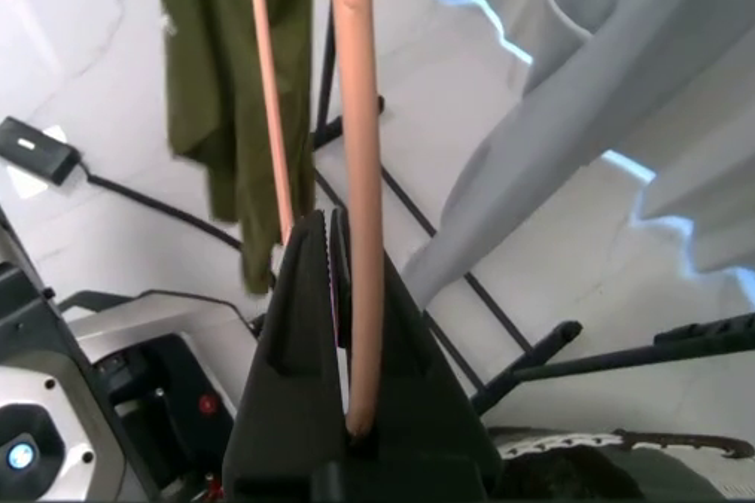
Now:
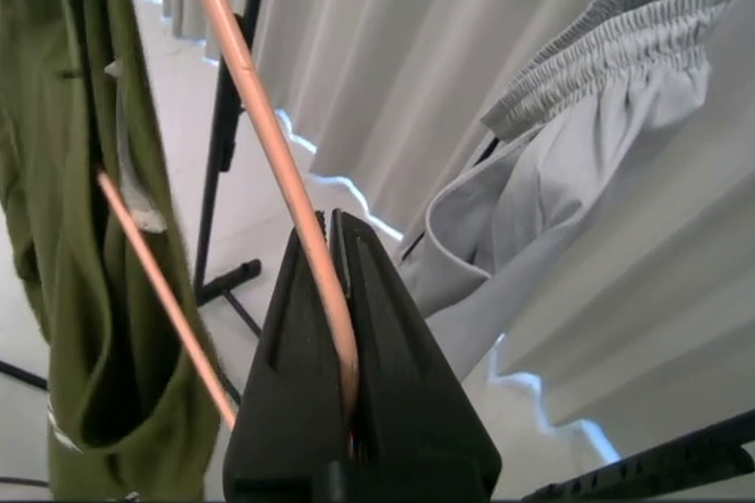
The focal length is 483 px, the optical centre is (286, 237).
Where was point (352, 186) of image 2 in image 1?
[486, 7]
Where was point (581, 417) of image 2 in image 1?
[735, 265]
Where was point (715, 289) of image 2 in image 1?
out of view
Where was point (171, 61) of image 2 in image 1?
out of view
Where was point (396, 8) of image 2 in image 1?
out of view
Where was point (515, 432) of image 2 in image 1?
[652, 275]
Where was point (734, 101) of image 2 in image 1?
out of view
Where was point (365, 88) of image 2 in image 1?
out of view
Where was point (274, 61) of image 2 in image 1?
out of view
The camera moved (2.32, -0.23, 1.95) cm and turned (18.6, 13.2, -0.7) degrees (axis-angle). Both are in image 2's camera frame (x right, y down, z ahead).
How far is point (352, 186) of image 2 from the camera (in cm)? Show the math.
Same point in image 1: (486, 7)
Lens distortion: small
With the camera's turn undone = (486, 7) rotated by (-18.6, -13.2, 0.7) degrees = (354, 189)
Parallax in y = 189 - 186 = 3 px, too small to triangulate
Depth by eye ≈ 163.3 cm
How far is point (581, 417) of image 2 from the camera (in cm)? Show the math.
Same point in image 1: (735, 265)
Lens distortion: too large to triangulate
Depth by eye ≈ 115.1 cm
